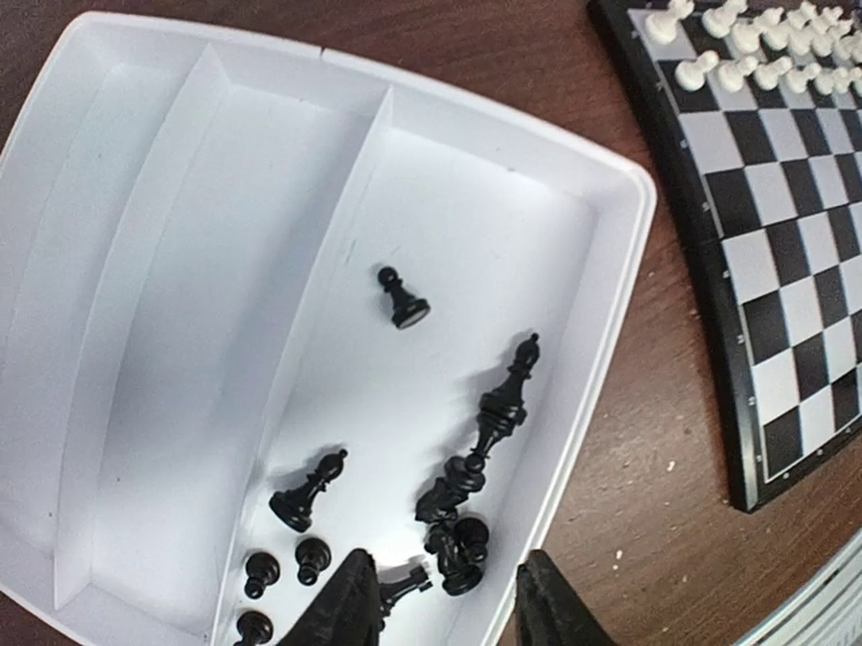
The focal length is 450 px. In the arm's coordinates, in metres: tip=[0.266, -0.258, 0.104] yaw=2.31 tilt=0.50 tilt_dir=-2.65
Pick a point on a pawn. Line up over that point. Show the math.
Pawn: pixel (408, 308)
Spot straight below the gripper: (419, 478)
Gap right in the image: about -0.006 m
Gap up in the image: about 0.068 m
Image right, in the arm's axes = (cos(yaw), sin(yaw)) = (cos(2.31), sin(2.31)) = (-0.674, 0.739)
Image up, in the arm's axes = (-sin(yaw), cos(yaw)) = (-0.739, -0.674)
Move = gap right * image right + gap up * image up = -0.006 * (-0.674, 0.739) + 0.068 * (-0.739, -0.674) = (-0.046, -0.050) m
Target = tip + move = (0.266, -0.258) + (-0.046, -0.050) = (0.220, -0.308) m
Distance to move = sqrt((-0.046)^2 + (-0.050)^2) = 0.068 m
Already lined up (within 0.02 m)? 0.068 >= 0.02, so no
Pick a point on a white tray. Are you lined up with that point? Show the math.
White tray: pixel (210, 185)
Spot straight below the gripper: (419, 478)
Gap right in the image: about -0.093 m
Gap up in the image: about 0.121 m
Image right, in the arm's axes = (cos(yaw), sin(yaw)) = (cos(2.31), sin(2.31)) = (-0.674, 0.739)
Image up, in the arm's axes = (-sin(yaw), cos(yaw)) = (-0.739, -0.674)
Move = gap right * image right + gap up * image up = -0.093 * (-0.674, 0.739) + 0.121 * (-0.739, -0.674) = (-0.027, -0.150) m
Target = tip + move = (0.266, -0.258) + (-0.027, -0.150) = (0.239, -0.408) m
Distance to move = sqrt((-0.027)^2 + (-0.150)^2) = 0.152 m
Lined up (within 0.02 m)? 0.152 >= 0.02, so no
